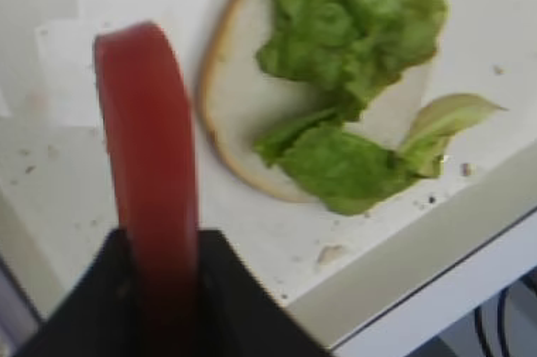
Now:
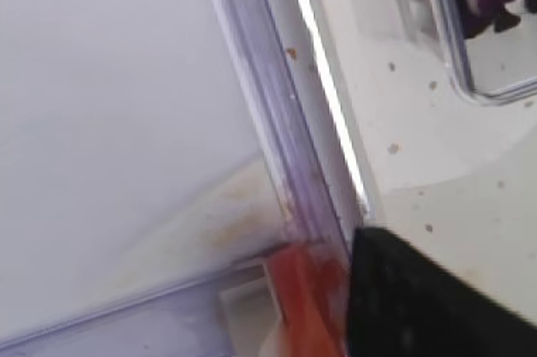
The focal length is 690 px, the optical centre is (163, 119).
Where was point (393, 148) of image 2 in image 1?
out of view
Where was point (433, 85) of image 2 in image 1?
out of view
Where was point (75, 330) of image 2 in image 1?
out of view
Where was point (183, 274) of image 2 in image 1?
out of view
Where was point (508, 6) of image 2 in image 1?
out of view
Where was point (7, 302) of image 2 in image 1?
out of view
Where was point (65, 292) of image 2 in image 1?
out of view
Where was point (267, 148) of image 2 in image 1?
out of view
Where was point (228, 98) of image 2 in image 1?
out of view
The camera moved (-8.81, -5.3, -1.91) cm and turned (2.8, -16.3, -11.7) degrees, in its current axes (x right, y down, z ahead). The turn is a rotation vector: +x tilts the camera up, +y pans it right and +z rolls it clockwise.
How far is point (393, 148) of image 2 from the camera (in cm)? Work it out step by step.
In image 1: out of view, so can't triangulate
Depth ≈ 23.9 cm
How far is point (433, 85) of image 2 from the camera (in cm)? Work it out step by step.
In image 1: out of view, so can't triangulate
Depth ≈ 23.2 cm
